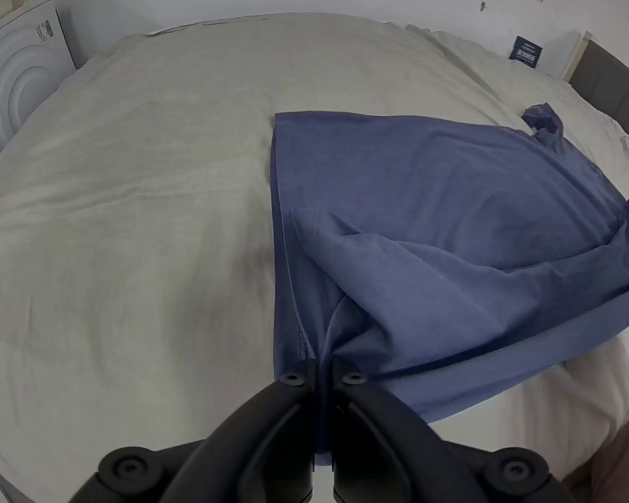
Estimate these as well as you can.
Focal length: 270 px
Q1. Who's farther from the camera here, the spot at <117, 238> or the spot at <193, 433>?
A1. the spot at <117, 238>

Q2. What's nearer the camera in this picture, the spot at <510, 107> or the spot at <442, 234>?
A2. the spot at <442, 234>

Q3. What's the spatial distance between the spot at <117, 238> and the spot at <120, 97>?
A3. 334 millimeters

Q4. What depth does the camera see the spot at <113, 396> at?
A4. 148 millimeters

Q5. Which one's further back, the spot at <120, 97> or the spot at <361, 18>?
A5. the spot at <361, 18>

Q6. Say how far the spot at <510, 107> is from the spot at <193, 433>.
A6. 682 millimeters

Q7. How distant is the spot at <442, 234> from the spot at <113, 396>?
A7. 307 millimeters

